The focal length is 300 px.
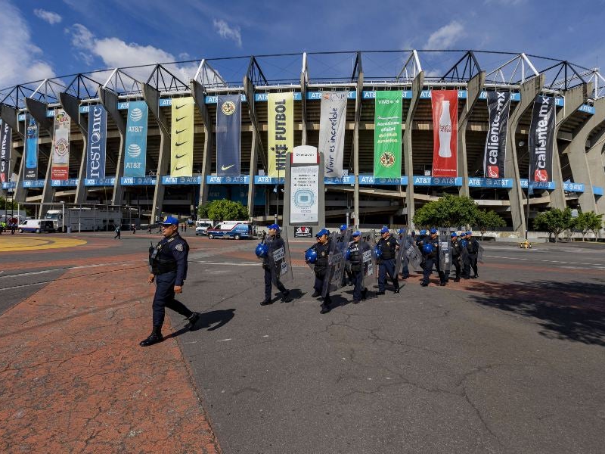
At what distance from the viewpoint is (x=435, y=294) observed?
26.6 ft

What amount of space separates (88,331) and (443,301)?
7.29 m

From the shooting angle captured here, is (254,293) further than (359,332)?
Yes

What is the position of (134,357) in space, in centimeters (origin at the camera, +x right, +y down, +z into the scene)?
(-223, 172, 396)

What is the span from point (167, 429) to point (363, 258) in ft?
18.6

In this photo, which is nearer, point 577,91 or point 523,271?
point 523,271

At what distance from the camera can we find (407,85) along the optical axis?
151 ft

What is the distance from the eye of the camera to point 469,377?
3.56 m

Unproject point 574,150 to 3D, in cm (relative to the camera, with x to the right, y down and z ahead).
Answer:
(4391, -1230, 5046)

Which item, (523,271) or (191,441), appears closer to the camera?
(191,441)

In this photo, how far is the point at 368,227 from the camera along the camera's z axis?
178ft

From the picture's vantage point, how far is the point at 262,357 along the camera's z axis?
403cm

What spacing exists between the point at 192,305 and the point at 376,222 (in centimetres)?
5787

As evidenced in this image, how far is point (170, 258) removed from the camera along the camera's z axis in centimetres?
451

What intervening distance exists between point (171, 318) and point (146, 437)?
11.8 feet

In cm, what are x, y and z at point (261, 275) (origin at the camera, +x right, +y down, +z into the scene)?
(-145, 170, 1058)

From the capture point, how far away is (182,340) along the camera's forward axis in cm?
464

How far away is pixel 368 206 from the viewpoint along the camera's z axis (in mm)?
57532

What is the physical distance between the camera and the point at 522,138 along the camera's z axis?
166 ft

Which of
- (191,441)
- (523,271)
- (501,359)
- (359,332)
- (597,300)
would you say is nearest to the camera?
(191,441)

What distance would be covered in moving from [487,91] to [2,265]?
53935 mm

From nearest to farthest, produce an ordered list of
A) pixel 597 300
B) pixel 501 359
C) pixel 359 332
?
pixel 501 359 → pixel 359 332 → pixel 597 300

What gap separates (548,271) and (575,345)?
10.4 meters
